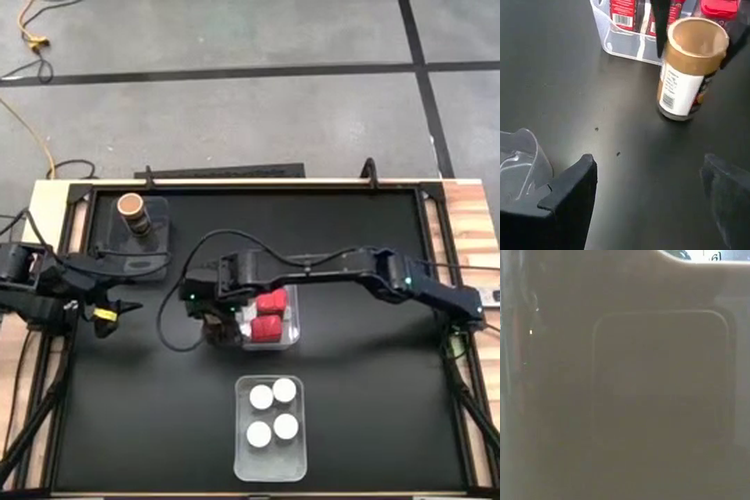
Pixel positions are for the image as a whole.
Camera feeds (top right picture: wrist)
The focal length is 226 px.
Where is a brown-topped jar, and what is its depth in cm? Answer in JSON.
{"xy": [688, 68], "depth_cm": 20.9}
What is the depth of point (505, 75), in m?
0.33
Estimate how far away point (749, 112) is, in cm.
31.6
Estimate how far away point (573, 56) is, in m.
0.34
